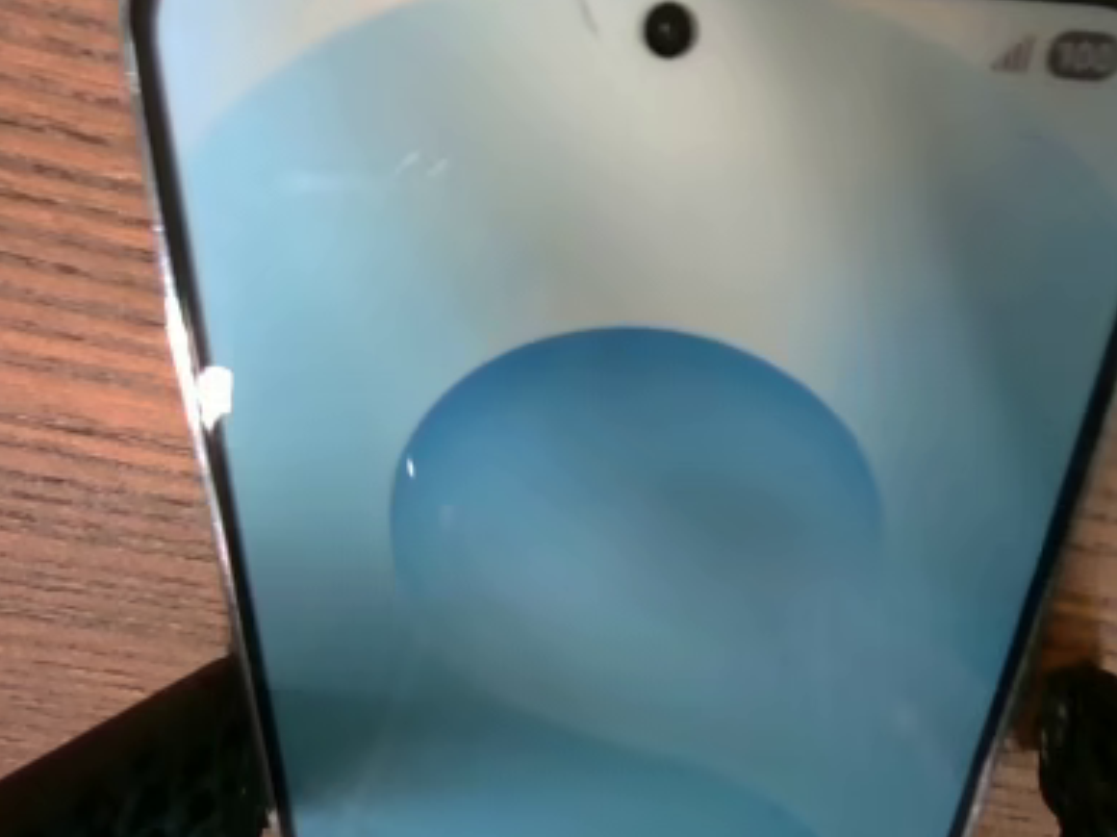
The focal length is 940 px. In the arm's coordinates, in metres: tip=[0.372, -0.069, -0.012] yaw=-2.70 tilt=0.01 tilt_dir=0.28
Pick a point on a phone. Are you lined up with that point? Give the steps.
Phone: at (668, 220)
Going straight down, the gripper lands at: (666, 712)
Gap right in the image ≈ 0.000 m
Gap up in the image ≈ 0.054 m
Image right, in the arm's axes = (cos(yaw), sin(yaw)) = (cos(-2.70), sin(-2.70)) = (-0.904, -0.427)
Image up, in the arm's axes = (-sin(yaw), cos(yaw)) = (0.427, -0.904)
Move = gap right × image right + gap up × image up = 0.000 × (-0.904, -0.427) + 0.054 × (0.427, -0.904) = (0.023, -0.049) m
Goal = tip + move = (0.372, -0.069) + (0.023, -0.049) = (0.395, -0.118) m
Distance to move = √(0.023² + (-0.049)²) = 0.054 m
Lined up (within 0.02 m)? 0.054 ≥ 0.02, so no
